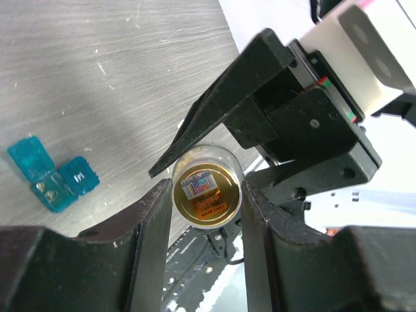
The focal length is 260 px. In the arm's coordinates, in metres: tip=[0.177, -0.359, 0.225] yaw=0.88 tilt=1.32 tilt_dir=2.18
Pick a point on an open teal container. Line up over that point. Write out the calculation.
Open teal container: at (55, 179)
Spot straight below the gripper: (204, 185)
Offset right in the picture: about -0.024 m
Offset up in the picture: about 0.028 m
Picture right, in the arm's axes = (cos(yaw), sin(yaw)) = (cos(0.88), sin(0.88)) = (0.637, 0.771)
Picture up, in the arm's axes = (-sin(yaw), cos(yaw)) = (-0.771, 0.637)
Move = offset right * picture right + offset up * picture up = -0.024 * (0.637, 0.771) + 0.028 * (-0.771, 0.637) = (-0.037, -0.001) m
Goal = tip + move = (0.177, -0.359) + (-0.037, -0.001) = (0.140, -0.360) m
Length of the move = sqrt((-0.037)^2 + (-0.001)^2) = 0.037 m
Lined up before the move (within 0.02 m)? 0.037 >= 0.02, so no
